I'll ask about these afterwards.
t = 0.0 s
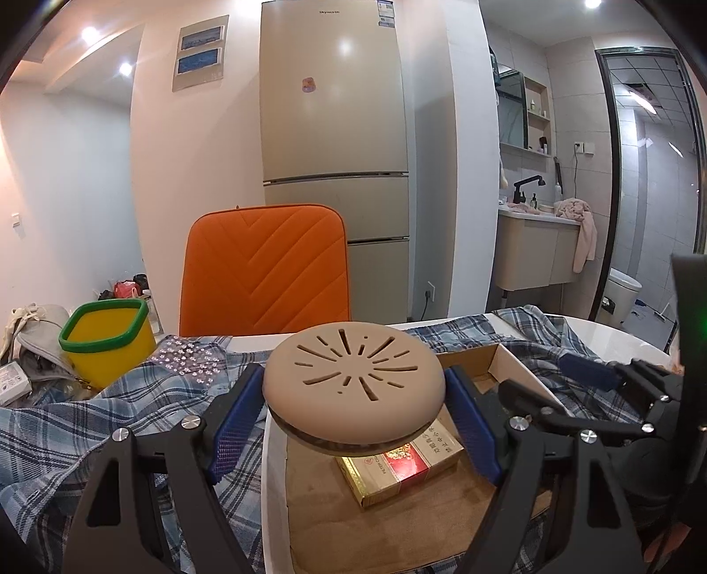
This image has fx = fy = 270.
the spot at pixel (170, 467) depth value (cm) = 5.0
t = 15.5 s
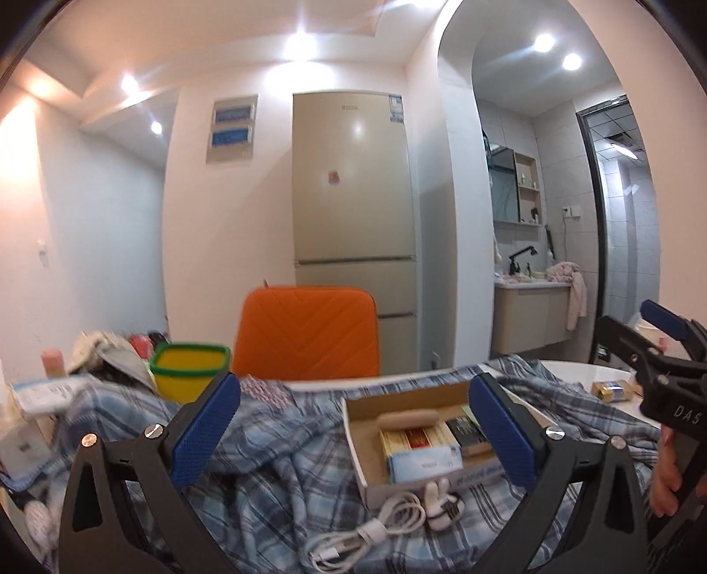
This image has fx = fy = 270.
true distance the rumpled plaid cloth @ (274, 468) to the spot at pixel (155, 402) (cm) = 14.7
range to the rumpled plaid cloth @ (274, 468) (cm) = 24.6
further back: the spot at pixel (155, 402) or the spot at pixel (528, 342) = spot at pixel (528, 342)
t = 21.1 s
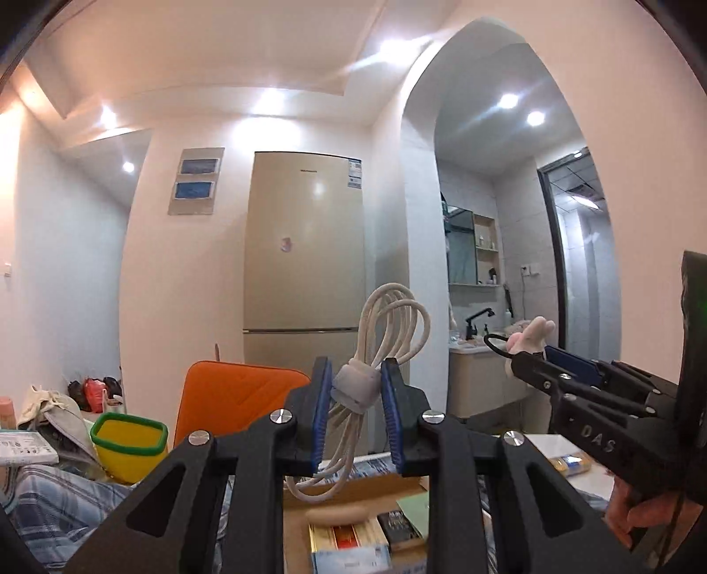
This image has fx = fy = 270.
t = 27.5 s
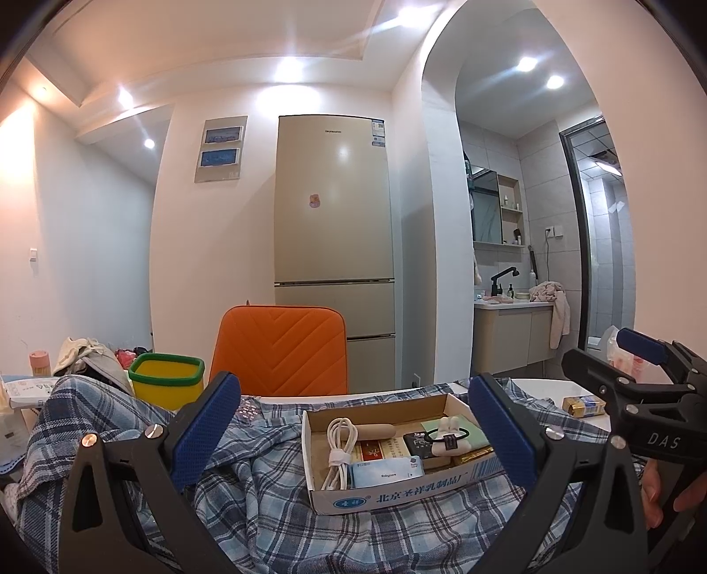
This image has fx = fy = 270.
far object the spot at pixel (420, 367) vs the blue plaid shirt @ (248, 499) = spot at pixel (420, 367)
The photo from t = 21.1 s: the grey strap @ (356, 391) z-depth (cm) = 11.7
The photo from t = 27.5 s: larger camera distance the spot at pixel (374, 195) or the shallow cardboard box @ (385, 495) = spot at pixel (374, 195)
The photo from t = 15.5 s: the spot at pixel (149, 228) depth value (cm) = 262.1
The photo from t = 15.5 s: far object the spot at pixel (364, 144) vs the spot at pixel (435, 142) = spot at pixel (435, 142)
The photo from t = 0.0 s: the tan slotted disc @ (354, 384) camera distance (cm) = 9.9
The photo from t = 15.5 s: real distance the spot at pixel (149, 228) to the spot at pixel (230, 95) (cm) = 216.5
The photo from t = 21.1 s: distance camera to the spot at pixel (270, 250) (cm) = 108.3
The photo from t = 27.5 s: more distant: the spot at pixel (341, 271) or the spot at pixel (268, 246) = spot at pixel (268, 246)
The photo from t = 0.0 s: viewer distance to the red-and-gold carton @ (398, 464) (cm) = 16.9
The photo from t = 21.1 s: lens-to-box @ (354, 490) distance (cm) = 32.7
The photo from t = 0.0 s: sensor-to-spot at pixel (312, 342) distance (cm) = 12.4
